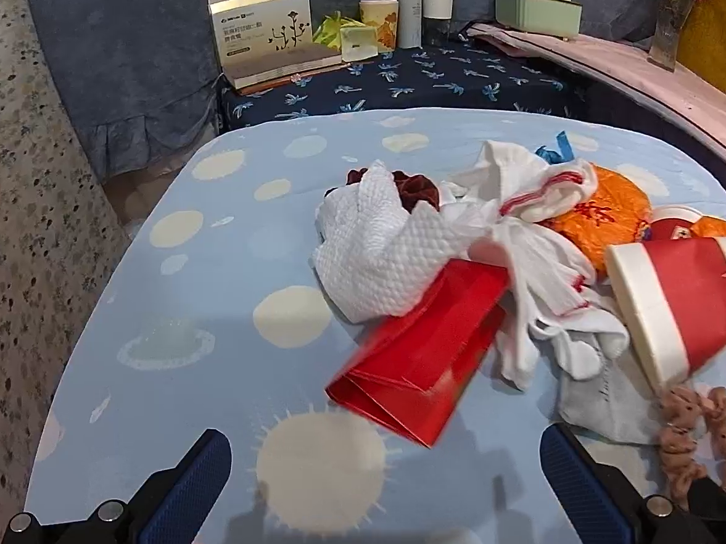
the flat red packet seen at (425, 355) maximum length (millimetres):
88
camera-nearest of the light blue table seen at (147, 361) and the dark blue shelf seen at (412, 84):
light blue table
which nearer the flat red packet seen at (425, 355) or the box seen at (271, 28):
flat red packet
